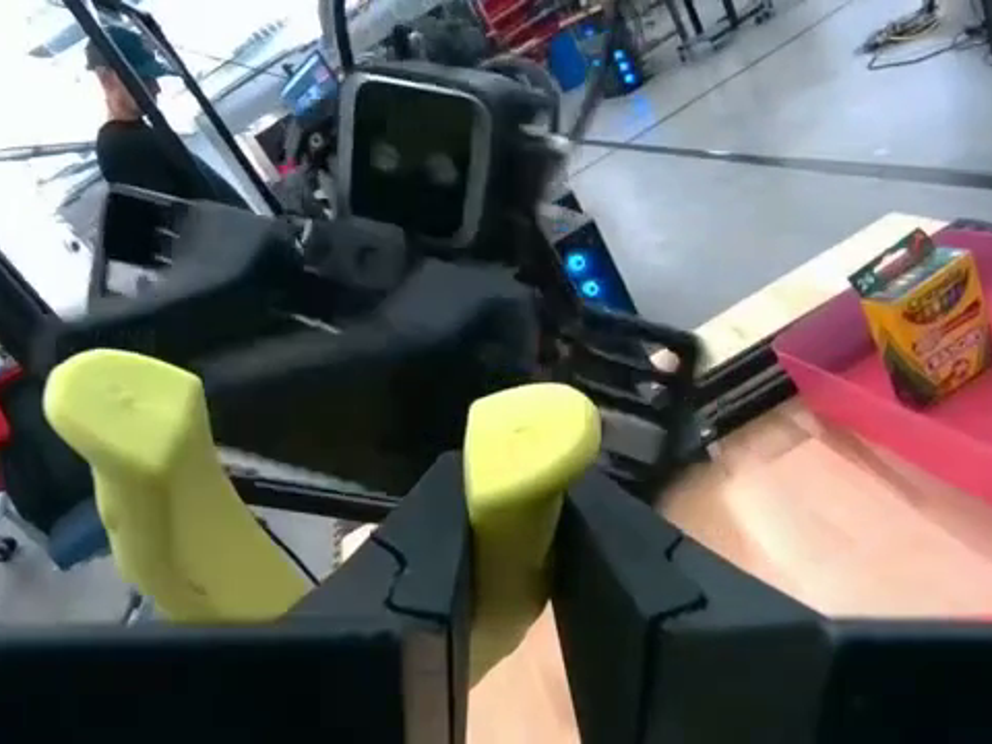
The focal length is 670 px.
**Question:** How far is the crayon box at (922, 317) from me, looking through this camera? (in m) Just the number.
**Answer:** 0.475

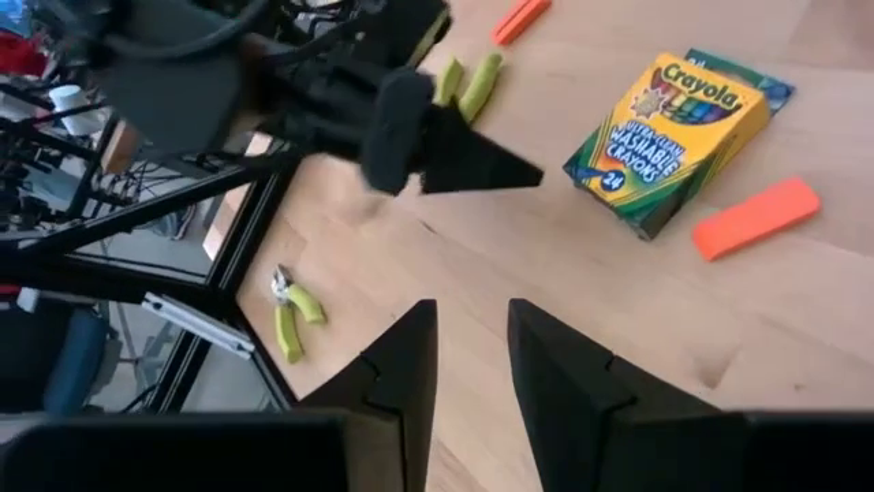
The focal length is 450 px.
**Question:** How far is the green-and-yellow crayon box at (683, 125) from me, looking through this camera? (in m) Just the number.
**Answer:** 0.263

